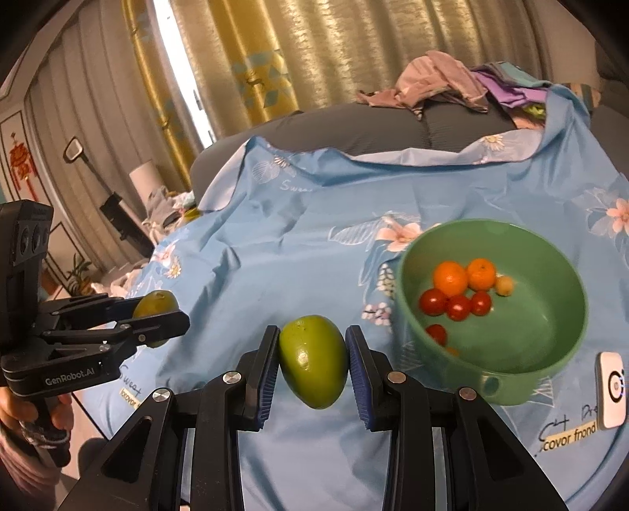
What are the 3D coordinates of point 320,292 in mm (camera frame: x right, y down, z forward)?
(10, 31, 336)

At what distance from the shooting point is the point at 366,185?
1.849 ft

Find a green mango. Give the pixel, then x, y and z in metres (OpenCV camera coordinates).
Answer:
(312, 361), at (0.000, 0.039, 0.097)

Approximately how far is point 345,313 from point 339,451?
16.6cm

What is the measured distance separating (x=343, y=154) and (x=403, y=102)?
0.24 m

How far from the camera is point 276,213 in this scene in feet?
1.61

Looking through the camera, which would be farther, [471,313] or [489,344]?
[471,313]

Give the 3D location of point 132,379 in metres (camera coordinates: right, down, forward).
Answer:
(-0.290, 0.176, 0.278)

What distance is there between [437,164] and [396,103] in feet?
0.68

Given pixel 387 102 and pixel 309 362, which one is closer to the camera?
pixel 309 362

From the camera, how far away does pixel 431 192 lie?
44.8 centimetres

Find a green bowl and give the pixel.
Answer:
(558, 353)

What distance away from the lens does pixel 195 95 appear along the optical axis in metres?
0.87

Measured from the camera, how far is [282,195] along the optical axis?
2.058 feet

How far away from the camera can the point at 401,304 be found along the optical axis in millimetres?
186

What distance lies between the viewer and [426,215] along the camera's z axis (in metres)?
0.39

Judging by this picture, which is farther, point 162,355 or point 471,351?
point 162,355

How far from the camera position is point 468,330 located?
8.68 inches

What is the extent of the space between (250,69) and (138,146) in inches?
31.75
